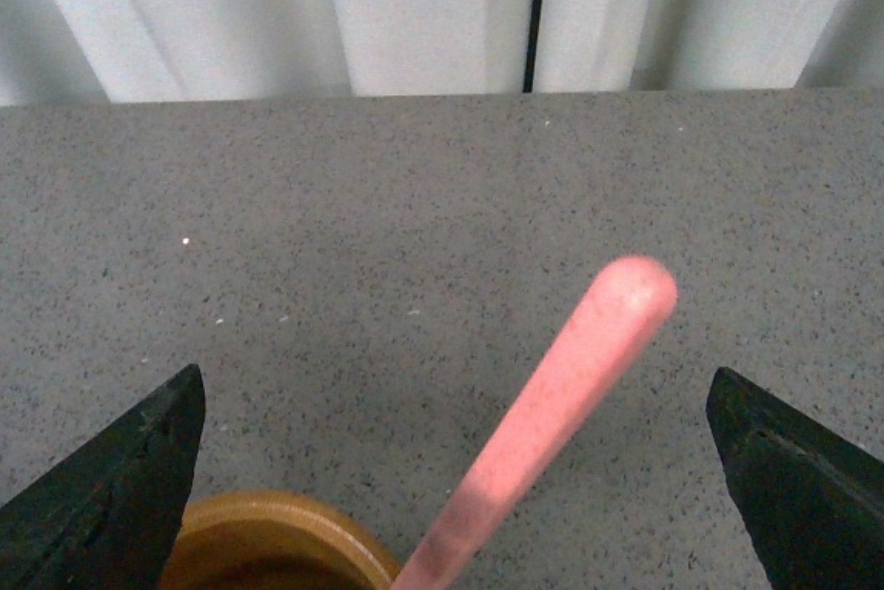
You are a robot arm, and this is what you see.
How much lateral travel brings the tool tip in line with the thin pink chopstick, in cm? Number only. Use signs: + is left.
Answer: -1.4
